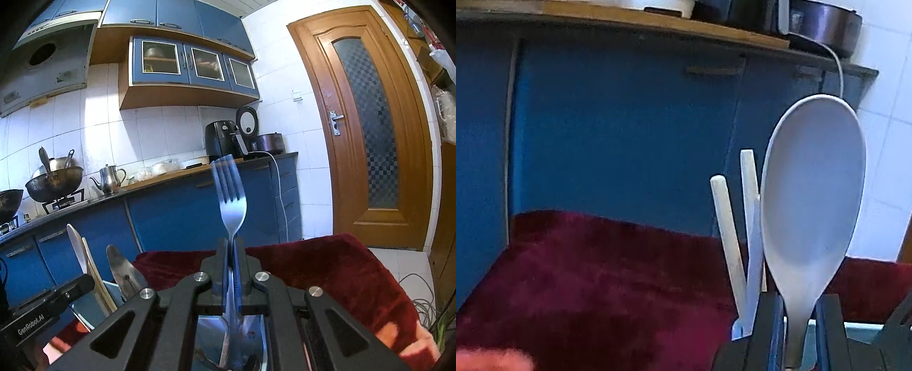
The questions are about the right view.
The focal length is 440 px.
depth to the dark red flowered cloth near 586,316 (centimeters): 29.8
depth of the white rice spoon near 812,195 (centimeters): 11.4
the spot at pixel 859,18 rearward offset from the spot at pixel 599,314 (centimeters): 95.2
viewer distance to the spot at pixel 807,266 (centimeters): 11.5
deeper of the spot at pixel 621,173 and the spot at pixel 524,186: spot at pixel 621,173
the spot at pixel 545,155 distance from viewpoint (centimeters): 53.3
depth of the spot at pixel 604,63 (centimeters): 55.5
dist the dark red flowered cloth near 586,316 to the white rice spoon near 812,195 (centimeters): 23.1
